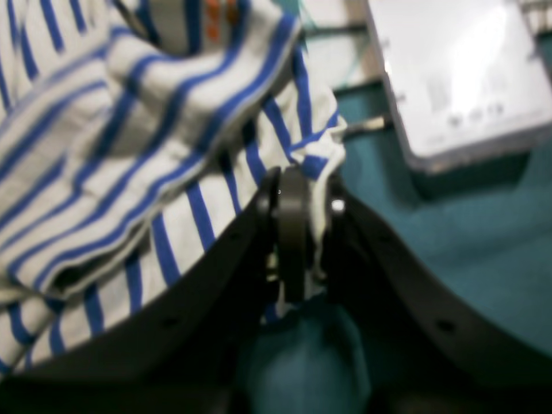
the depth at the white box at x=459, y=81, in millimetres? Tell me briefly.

From the viewpoint of this photo, the white box at x=459, y=81 is 98 millimetres away.

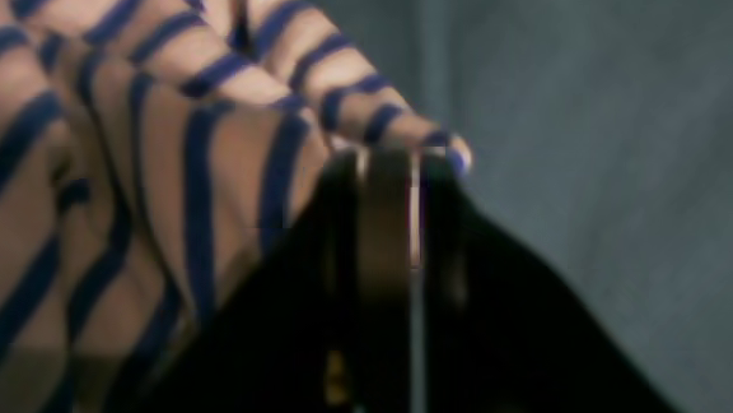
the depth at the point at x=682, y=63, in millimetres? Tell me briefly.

From the viewpoint of this photo, the point at x=682, y=63 is 183 millimetres away.

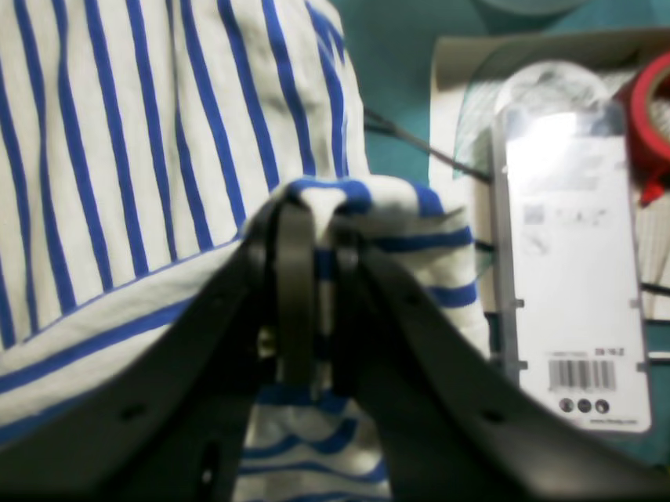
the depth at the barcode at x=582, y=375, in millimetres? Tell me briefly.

From the viewpoint of this photo, the barcode at x=582, y=375 is 160 millimetres away.

